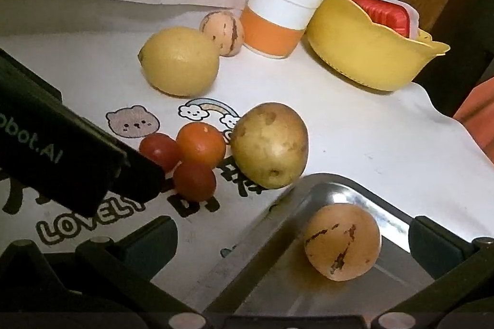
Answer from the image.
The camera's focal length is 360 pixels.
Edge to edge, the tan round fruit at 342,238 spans 0.04 m.
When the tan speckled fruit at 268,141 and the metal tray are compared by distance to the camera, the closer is the metal tray.
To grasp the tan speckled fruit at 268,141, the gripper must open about 0.05 m.
